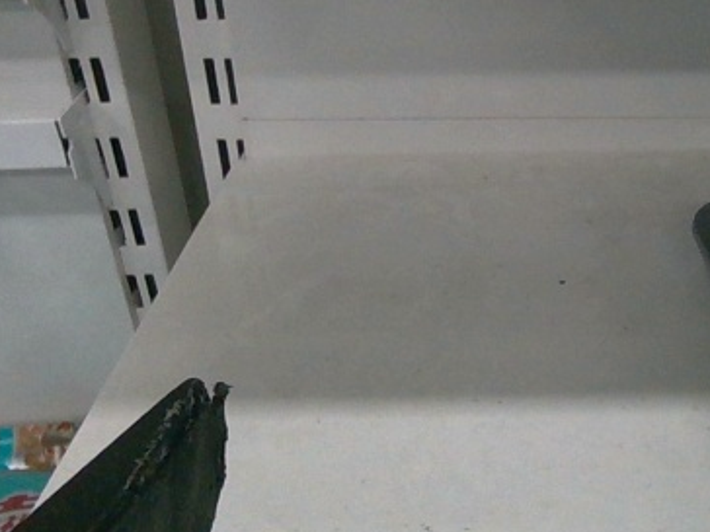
Along the viewing direction, how far away is pixel 147,320? about 35 cm
Which is closer to the camera if you compare pixel 478,529 and pixel 67,43? pixel 478,529
What depth would a depth sensor at the camera report for pixel 640,127? about 43 cm
Of pixel 231,41 and pixel 670,501, is the latter farther from the camera? Reply YES or NO. NO
